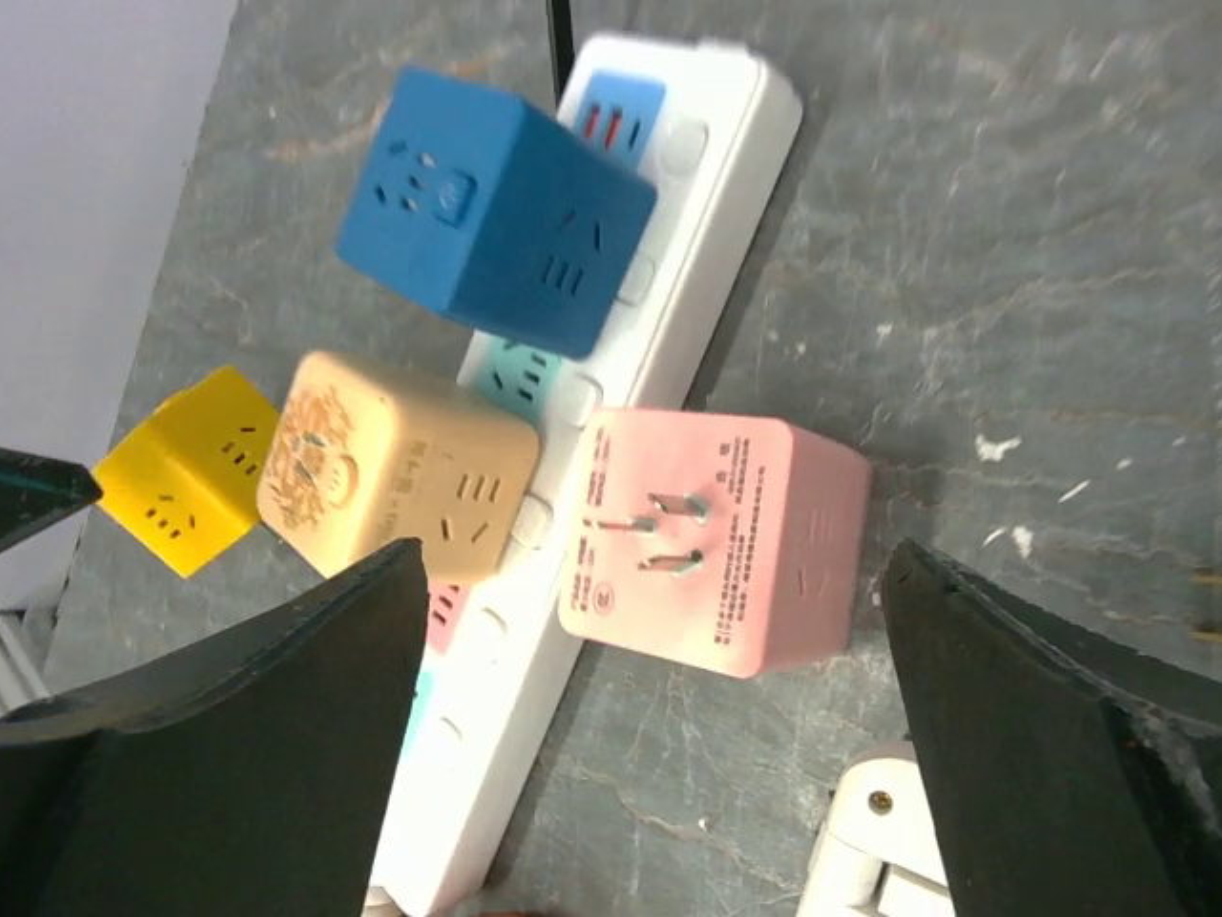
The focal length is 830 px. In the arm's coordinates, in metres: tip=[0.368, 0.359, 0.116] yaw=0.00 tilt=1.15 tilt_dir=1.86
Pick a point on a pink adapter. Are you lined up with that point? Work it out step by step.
Pink adapter: pixel (711, 574)
Spot straight below the gripper: (761, 564)
Error right in the image ~ -0.013 m
Error up in the image ~ -0.001 m
Image right, in the arm's axes = (cos(yaw), sin(yaw)) = (cos(0.00), sin(0.00)) = (1.000, 0.000)
Image up, in the arm's axes = (-sin(yaw), cos(yaw)) = (0.000, 1.000)
Move = error right * image right + error up * image up = -0.013 * (1.000, 0.000) + (-0.001) * (0.000, 1.000) = (-0.013, -0.001) m
Goal = tip + move = (0.368, 0.359) + (-0.013, -0.001) = (0.355, 0.358) m
Length of the move = sqrt((-0.013)**2 + (-0.001)**2) = 0.013 m
Lined up (within 0.02 m)? 0.013 < 0.02, so yes
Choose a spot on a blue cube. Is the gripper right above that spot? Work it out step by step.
Blue cube: pixel (497, 211)
Spot straight below the gripper: (761, 564)
Error right in the image ~ -0.059 m
Error up in the image ~ 0.090 m
Image right, in the arm's axes = (cos(yaw), sin(yaw)) = (cos(0.00), sin(0.00)) = (1.000, 0.000)
Image up, in the arm's axes = (-sin(yaw), cos(yaw)) = (0.000, 1.000)
Move = error right * image right + error up * image up = -0.059 * (1.000, 0.000) + 0.090 * (0.000, 1.000) = (-0.059, 0.090) m
Goal = tip + move = (0.368, 0.359) + (-0.059, 0.090) = (0.309, 0.449) m
Length of the move = sqrt((-0.059)**2 + 0.090**2) = 0.108 m
Lined up (within 0.02 m)? 0.108 >= 0.02, so no
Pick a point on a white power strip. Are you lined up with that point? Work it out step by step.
White power strip: pixel (732, 109)
Spot straight below the gripper: (761, 564)
Error right in the image ~ -0.019 m
Error up in the image ~ 0.133 m
Image right, in the arm's axes = (cos(yaw), sin(yaw)) = (cos(0.00), sin(0.00)) = (1.000, 0.000)
Image up, in the arm's axes = (-sin(yaw), cos(yaw)) = (0.000, 1.000)
Move = error right * image right + error up * image up = -0.019 * (1.000, 0.000) + 0.133 * (0.000, 1.000) = (-0.019, 0.133) m
Goal = tip + move = (0.368, 0.359) + (-0.019, 0.133) = (0.349, 0.492) m
Length of the move = sqrt((-0.019)**2 + 0.133**2) = 0.134 m
Lined up (within 0.02 m)? 0.134 >= 0.02, so no
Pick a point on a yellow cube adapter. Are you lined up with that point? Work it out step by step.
Yellow cube adapter: pixel (176, 476)
Spot straight below the gripper: (761, 564)
Error right in the image ~ -0.265 m
Error up in the image ~ 0.043 m
Image right, in the arm's axes = (cos(yaw), sin(yaw)) = (cos(0.00), sin(0.00)) = (1.000, 0.000)
Image up, in the arm's axes = (-sin(yaw), cos(yaw)) = (0.000, 1.000)
Move = error right * image right + error up * image up = -0.265 * (1.000, 0.000) + 0.043 * (0.000, 1.000) = (-0.265, 0.043) m
Goal = tip + move = (0.368, 0.359) + (-0.265, 0.043) = (0.103, 0.402) m
Length of the move = sqrt((-0.265)**2 + 0.043**2) = 0.268 m
Lined up (within 0.02 m)? 0.268 >= 0.02, so no
